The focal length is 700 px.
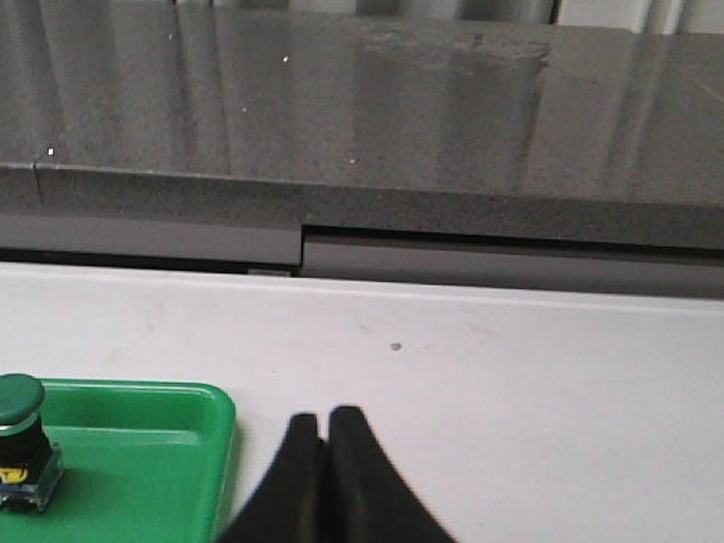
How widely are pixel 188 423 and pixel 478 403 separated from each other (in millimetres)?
207

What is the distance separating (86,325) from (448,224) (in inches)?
12.35

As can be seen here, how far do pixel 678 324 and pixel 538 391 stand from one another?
16.6 centimetres

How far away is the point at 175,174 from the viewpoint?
59.0 cm

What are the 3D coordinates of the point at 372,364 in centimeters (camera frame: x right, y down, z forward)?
(0.8, 7.2, 54.5)

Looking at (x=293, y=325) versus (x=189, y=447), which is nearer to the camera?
(x=189, y=447)

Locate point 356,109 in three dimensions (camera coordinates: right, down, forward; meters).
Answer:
(-0.006, -0.173, 0.751)

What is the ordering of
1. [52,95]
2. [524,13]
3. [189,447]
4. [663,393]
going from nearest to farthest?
[189,447] → [663,393] → [52,95] → [524,13]

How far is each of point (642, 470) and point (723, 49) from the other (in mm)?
811

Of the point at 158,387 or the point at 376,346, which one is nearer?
the point at 158,387

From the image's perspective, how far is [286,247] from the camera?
2.063 ft

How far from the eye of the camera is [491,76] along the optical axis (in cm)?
88.2

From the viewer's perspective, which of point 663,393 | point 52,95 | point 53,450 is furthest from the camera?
point 52,95

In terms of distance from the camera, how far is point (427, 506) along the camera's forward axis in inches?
17.18

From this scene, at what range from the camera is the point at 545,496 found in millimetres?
450

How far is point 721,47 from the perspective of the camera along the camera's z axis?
41.81 inches

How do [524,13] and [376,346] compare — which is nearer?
[376,346]

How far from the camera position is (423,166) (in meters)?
0.64

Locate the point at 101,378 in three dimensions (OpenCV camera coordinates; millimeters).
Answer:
(-193, 79, 512)

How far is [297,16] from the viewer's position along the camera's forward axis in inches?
41.97

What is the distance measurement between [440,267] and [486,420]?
0.18 metres

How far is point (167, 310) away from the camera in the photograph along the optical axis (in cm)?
58.8

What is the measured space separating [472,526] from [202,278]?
32.8 cm
